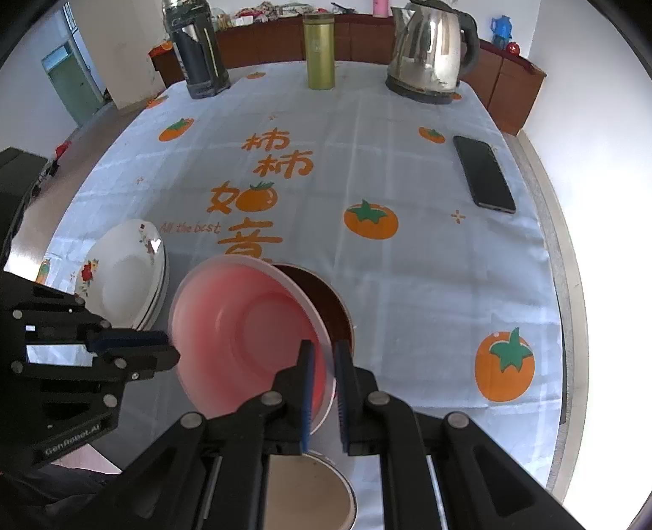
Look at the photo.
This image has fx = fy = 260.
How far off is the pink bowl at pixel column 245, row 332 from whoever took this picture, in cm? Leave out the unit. 17.9
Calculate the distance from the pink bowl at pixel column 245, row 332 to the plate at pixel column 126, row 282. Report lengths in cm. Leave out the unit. 21.3
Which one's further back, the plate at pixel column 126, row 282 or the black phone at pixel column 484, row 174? black phone
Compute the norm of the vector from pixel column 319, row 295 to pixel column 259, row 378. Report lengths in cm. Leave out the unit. 7.6
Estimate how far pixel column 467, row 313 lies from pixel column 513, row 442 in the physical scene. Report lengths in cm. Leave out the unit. 16.0
